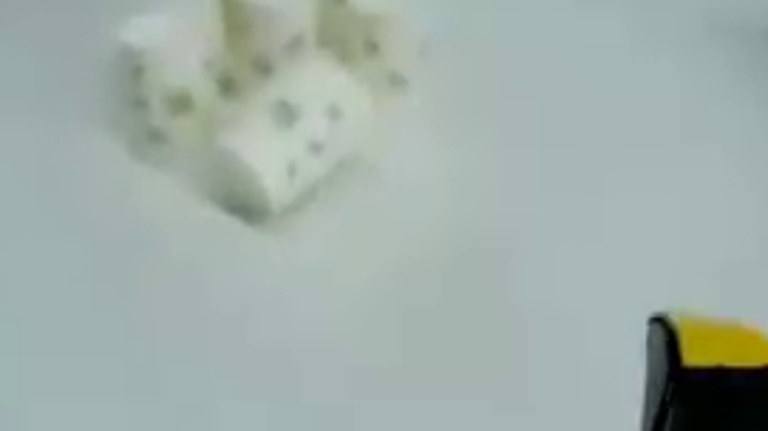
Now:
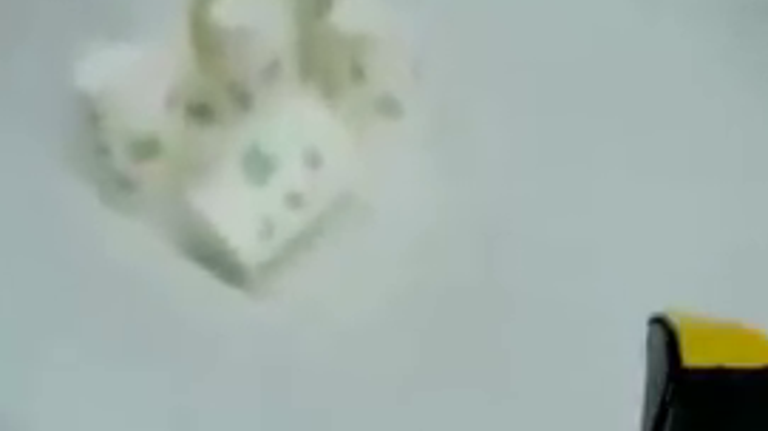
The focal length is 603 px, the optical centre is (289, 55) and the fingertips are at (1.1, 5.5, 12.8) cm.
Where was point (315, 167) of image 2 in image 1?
[335, 119]
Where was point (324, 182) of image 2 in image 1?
[342, 135]
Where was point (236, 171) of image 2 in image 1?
[265, 118]
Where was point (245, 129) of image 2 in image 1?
[269, 90]
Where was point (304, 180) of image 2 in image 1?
[325, 130]
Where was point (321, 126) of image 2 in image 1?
[341, 85]
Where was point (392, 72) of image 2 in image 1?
[403, 54]
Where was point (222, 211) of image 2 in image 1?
[252, 151]
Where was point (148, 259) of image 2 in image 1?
[172, 208]
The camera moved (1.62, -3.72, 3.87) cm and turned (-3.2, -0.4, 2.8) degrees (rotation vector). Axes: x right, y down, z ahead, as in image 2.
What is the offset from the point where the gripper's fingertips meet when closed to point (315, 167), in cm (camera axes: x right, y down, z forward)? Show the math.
Match in image 1: (335, 119)
Lens distortion: small
Corrected for the turn = (335, 119) rotated by (3.2, 0.4, -2.8) degrees = (341, 83)
Shift in y = 83 - 167 = -84 px
Pixels from centre = 83 - 55 = 28 px
Depth = (focal length × move down - pixels from centre × move ahead) / shift = (603 × (-3.72) - 28 × 3.87) / (-84) = (-2243.16 - 108.36) / (-84) = -2351.52 / (-84) = 28.0 cm
Right of the camera = (x - centre x) × depth / focal length = (315 - 289) × 28.0 / 603 = 1.2 cm
Down from the camera = (y - centre y) × depth / focal length = (167 - 55) × 28.0 / 603 = 5.2 cm
From the fingertips = (right, down, depth) - fingertips = (1.2, 5.2, 28.0) - (1.1, 5.5, 12.8) = (0.1, -0.3, 15.2) cm
Between the fingers? no
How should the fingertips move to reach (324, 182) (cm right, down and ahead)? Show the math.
Match in image 1: (342, 135)
Lens distortion: small
Corrected for the turn = (342, 135) rotated by (3.2, 0.4, -2.8) degrees = (349, 98)
Shift in y = 98 - 182 = -84 px
Pixels from centre = 98 - 55 = 43 px
Depth = (focal length × move down - pixels from centre × move ahead) / shift = (603 × (-3.72) - 43 × 3.87) / (-84) = (-2243.16 - 166.41) / (-84) = -2409.57 / (-84) = 28.7 cm
Right of the camera ≈ 1.7 cm
Down from the camera ≈ 6.2 cm
From the fingertips = (right, down, depth) - fingertips = (1.7, 6.2, 28.7) - (1.1, 5.5, 12.8) = (0.6, 0.7, 15.9) cm
Between the fingers? no
